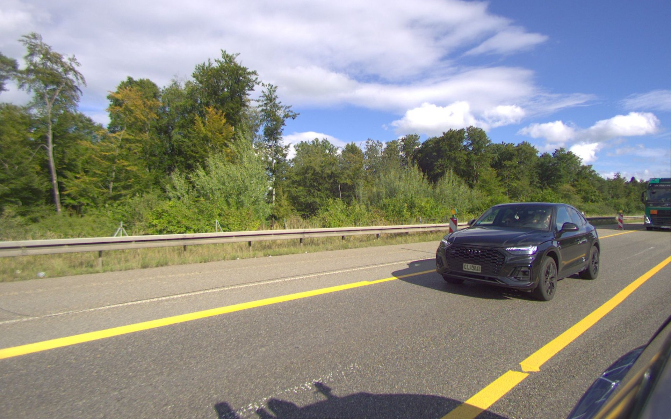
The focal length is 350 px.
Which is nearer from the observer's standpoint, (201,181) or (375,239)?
(375,239)

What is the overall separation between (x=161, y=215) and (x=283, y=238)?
28.1 feet

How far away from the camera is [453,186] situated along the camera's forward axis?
158ft

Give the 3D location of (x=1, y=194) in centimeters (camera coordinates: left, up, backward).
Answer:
(2833, 89, -2985)

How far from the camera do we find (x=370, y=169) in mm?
61464

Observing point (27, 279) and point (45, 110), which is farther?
point (45, 110)

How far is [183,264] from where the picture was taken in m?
8.73

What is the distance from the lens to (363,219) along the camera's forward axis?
99.9ft

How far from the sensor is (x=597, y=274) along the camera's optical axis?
24.6 ft

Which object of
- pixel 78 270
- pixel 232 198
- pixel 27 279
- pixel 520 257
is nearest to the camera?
pixel 520 257

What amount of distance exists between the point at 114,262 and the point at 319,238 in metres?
7.36

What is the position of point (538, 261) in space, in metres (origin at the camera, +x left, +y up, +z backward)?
(-3.24, -0.85, -5.43)

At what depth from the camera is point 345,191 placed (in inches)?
2470

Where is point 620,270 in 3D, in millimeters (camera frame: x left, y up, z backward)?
(-7041, -1525, -8433)

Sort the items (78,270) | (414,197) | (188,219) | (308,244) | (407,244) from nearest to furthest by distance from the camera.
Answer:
(78,270) < (308,244) < (407,244) < (188,219) < (414,197)

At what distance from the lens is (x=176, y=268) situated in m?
8.16

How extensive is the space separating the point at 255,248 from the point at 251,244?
0.75 m

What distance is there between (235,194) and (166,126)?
43.7 meters

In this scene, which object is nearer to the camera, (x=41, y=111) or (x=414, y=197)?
(x=414, y=197)

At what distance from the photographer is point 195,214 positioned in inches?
735

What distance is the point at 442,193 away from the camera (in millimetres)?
43794

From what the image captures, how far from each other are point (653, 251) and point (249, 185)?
82.9ft

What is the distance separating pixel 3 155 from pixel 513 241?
3838cm
